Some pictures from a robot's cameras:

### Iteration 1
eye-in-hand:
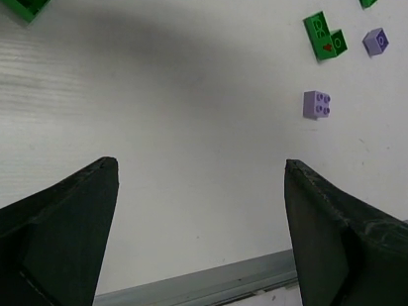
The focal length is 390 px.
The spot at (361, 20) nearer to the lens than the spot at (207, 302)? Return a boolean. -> False
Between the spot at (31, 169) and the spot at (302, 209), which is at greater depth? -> The spot at (31, 169).

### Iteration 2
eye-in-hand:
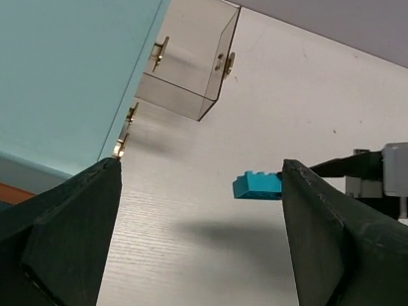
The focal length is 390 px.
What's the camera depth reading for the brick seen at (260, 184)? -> 16.2 in.
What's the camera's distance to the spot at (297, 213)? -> 4.8 in.
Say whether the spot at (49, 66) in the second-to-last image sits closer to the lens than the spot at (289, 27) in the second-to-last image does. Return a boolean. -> True
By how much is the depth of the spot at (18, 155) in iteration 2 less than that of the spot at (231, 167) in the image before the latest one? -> 7.0 in.
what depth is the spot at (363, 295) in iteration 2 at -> 2.7 in.
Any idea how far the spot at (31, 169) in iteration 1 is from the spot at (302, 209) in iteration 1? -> 10.6 in.
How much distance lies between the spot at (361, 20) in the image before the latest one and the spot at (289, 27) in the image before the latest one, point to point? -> 7.1 in.
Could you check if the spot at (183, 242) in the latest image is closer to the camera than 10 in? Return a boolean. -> False
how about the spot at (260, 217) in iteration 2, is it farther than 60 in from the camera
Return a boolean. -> False
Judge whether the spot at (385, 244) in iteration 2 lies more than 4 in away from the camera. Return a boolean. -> False
